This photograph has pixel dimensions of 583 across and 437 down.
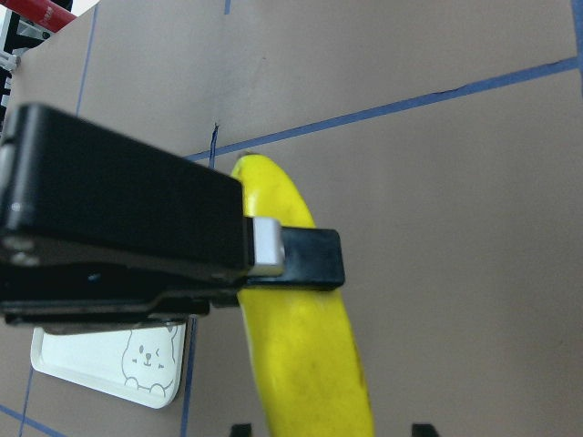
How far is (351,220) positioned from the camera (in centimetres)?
40.1

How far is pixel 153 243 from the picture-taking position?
3.75 inches

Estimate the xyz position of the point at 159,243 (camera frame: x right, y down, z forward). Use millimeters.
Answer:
(-30, 6, 96)

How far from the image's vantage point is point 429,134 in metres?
0.372

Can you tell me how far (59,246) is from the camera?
0.274 feet

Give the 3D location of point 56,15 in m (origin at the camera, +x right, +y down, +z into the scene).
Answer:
(-0.569, -0.485, 1.009)

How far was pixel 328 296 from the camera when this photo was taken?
13.9 cm

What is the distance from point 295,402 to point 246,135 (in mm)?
423

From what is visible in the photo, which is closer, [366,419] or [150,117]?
[366,419]

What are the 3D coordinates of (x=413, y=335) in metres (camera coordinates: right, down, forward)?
(0.098, 0.097, 0.344)

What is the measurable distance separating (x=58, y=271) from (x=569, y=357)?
1.016 ft

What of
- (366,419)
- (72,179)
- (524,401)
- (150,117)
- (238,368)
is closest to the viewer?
(72,179)

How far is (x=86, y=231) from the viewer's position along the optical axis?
84 millimetres

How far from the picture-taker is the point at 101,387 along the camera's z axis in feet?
1.875

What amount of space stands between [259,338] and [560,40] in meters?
0.337

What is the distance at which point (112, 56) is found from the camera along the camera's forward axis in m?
0.772

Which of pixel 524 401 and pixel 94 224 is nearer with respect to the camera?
pixel 94 224

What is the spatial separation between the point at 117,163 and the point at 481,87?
1.113 feet

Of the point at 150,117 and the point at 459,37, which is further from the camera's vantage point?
the point at 150,117

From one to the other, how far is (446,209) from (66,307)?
0.997ft

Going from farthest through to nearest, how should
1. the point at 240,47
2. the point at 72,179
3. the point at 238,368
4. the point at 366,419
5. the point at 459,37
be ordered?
the point at 240,47, the point at 238,368, the point at 459,37, the point at 366,419, the point at 72,179

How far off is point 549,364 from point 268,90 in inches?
15.46

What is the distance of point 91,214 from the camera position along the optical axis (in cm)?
8.6
